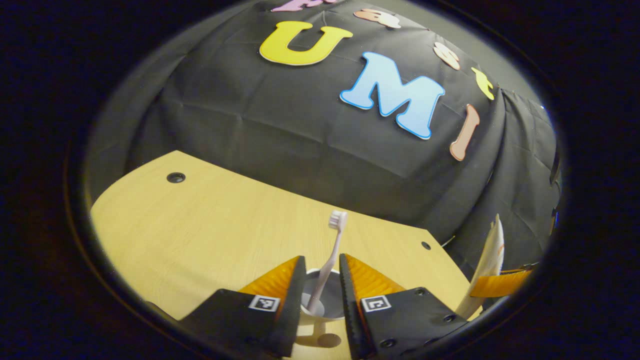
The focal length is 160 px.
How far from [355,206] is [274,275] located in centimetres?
57.7

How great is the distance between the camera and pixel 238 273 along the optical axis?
192 mm

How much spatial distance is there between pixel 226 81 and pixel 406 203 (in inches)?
36.21

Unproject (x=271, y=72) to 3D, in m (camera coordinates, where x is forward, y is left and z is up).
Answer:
(0.371, 0.156, 0.402)

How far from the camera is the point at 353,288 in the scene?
0.071 m

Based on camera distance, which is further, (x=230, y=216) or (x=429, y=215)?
(x=429, y=215)

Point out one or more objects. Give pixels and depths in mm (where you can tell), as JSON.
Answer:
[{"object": "table", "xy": [200, 230], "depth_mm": 226}, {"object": "cup", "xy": [324, 300]}, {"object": "toothpaste", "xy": [492, 255]}]

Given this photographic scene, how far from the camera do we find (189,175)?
1.126 ft

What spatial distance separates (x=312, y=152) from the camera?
516 millimetres

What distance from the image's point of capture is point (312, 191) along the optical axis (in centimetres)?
58.5

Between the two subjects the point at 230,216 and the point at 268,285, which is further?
the point at 230,216

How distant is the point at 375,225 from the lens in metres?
0.520

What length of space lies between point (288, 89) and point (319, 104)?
0.366 feet

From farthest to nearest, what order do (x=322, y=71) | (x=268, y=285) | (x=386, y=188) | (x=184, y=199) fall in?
(x=386, y=188)
(x=322, y=71)
(x=184, y=199)
(x=268, y=285)

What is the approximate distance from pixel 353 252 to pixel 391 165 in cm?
38.7

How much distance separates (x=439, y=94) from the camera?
0.403m

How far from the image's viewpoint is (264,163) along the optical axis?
520mm

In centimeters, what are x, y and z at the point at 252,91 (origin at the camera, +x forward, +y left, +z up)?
(39.7, 22.1, 33.7)
